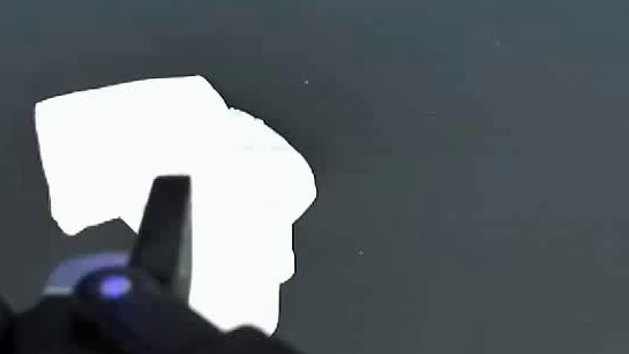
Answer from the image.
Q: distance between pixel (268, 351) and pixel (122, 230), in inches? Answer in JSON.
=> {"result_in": 22.6}
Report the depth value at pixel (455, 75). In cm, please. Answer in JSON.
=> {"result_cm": 63.7}
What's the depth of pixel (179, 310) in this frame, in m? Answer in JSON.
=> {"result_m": 0.110}
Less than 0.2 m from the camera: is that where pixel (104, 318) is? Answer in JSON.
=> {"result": true}
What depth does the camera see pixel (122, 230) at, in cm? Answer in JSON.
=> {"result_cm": 65.1}
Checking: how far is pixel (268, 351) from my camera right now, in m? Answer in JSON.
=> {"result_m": 0.096}
